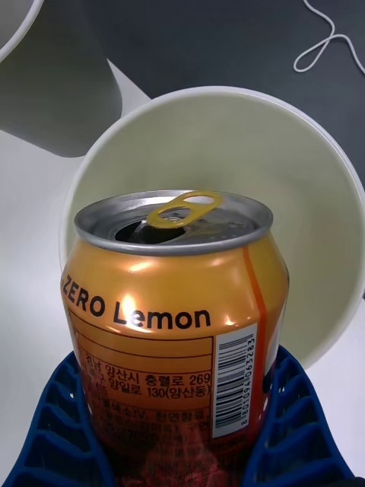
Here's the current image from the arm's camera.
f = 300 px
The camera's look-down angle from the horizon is 82°.
